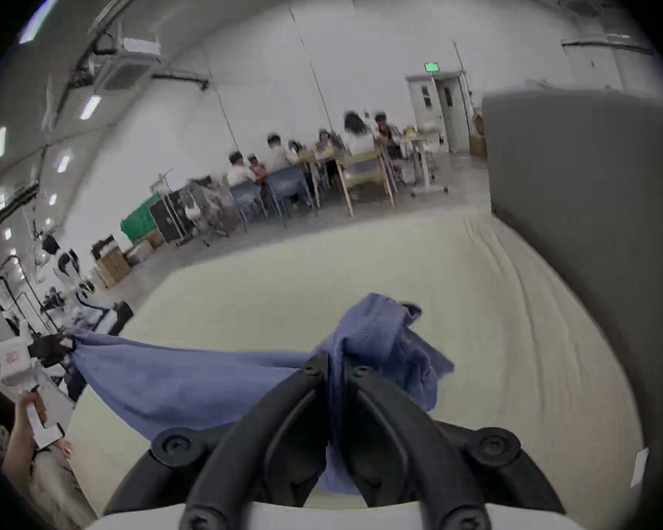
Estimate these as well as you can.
For this image, determine the depth of the point at [456, 99]. [meters]
3.93 metres
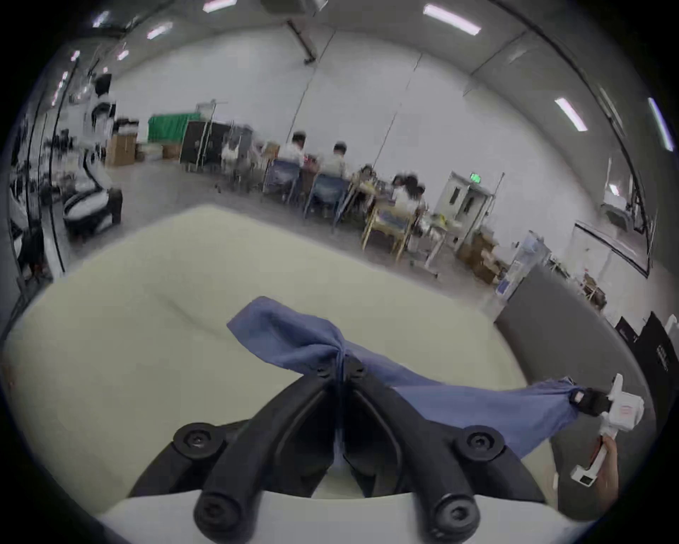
For this image, determine the depth of the point at [504, 310]. [meters]
0.99 metres
